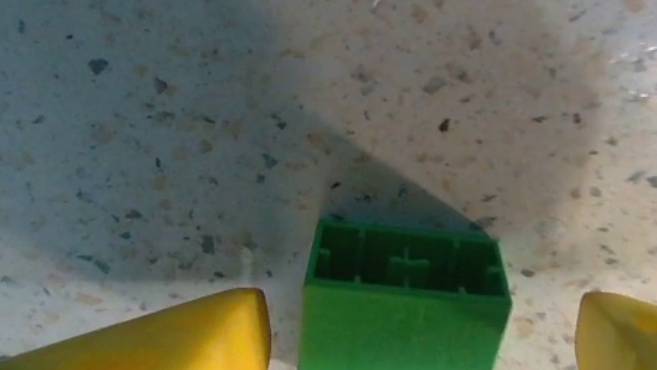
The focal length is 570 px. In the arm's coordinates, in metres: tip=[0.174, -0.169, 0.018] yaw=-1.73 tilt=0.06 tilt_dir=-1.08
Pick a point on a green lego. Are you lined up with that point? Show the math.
Green lego: pixel (405, 307)
Going straight down, the gripper lands at: (421, 322)
Gap right in the picture: about -0.002 m
Gap up in the picture: about 0.008 m
Picture right, in the arm's axes = (cos(yaw), sin(yaw)) = (cos(-1.73), sin(-1.73)) = (-0.159, -0.987)
Picture up, in the arm's axes = (-sin(yaw), cos(yaw)) = (0.987, -0.159)
Move = gap right * picture right + gap up * picture up = -0.002 * (-0.159, -0.987) + 0.008 * (0.987, -0.159) = (0.008, 0.001) m
New position = tip + move = (0.174, -0.169) + (0.008, 0.001) = (0.182, -0.168) m
Length of the move = sqrt(0.008^2 + 0.001^2) = 0.008 m
Lined up (within 0.02 m)? 0.008 < 0.02, so yes
